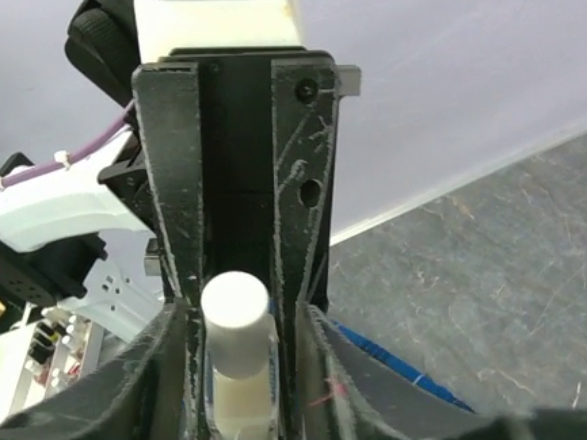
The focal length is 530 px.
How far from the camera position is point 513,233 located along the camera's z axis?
29.55 inches

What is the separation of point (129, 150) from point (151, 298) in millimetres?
283

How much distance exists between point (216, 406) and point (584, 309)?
1.999 ft

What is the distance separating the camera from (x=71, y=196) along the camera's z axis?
372mm

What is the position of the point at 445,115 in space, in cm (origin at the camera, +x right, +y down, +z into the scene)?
(23.2, -16.0, 84.3)

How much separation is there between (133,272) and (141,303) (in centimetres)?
40.2

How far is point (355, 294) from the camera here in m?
0.796

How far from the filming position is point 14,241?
44.7 cm

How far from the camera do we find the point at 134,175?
1.048 feet

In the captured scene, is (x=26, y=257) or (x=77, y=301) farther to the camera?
(x=77, y=301)

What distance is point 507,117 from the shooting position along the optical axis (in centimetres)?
86.3

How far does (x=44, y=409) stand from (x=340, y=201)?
84.0cm

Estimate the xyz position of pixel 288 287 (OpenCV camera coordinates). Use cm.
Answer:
(-0.2, 2.2, 17.0)

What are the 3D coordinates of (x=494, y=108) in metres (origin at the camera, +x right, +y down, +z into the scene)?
(0.306, -0.170, 0.848)

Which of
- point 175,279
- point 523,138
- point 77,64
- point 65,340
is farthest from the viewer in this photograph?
point 65,340

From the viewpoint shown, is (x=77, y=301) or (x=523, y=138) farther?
(x=523, y=138)

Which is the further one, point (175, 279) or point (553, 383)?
point (553, 383)

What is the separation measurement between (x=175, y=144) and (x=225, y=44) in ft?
0.147

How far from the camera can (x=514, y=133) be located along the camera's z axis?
88.4 cm

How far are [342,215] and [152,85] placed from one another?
29.60 inches

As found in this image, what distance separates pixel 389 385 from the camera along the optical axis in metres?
0.089

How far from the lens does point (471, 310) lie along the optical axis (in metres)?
0.699

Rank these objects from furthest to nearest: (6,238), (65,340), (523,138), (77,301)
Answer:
(65,340) > (523,138) > (77,301) > (6,238)
